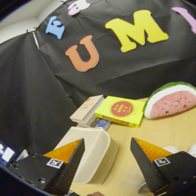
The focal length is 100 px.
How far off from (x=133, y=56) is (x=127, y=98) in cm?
36.9

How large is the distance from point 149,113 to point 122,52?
0.461 metres

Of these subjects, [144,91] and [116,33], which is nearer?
[116,33]

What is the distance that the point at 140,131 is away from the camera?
383mm

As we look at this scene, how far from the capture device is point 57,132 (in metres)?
0.927

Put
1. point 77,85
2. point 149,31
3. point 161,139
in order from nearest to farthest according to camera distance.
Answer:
point 161,139
point 149,31
point 77,85

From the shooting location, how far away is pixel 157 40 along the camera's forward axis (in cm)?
37.9

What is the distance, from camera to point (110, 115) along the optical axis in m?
0.485

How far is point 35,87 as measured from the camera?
2.740 ft

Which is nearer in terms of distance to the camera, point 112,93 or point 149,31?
point 149,31

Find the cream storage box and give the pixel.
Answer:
(91, 154)

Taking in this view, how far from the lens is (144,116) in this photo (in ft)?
1.478

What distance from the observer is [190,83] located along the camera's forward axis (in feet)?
1.315

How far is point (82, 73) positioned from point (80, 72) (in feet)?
0.062

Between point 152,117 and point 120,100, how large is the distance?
22.3 cm

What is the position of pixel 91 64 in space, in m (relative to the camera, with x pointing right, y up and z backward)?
(-0.059, 0.301, -0.717)

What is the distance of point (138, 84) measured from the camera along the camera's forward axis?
2.039ft

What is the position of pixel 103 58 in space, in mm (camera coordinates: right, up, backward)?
(34, 324, -638)
